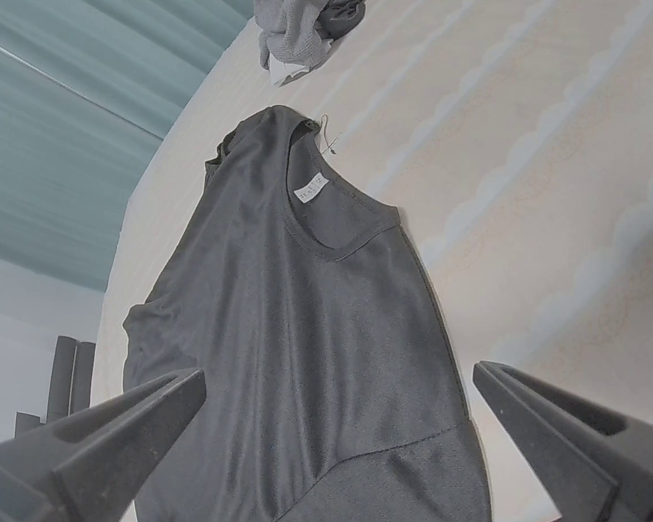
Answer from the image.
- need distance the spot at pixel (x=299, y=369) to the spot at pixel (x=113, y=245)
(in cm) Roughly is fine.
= 233
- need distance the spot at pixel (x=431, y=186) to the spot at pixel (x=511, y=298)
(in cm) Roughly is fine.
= 9
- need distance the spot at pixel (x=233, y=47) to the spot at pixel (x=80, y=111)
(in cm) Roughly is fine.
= 102
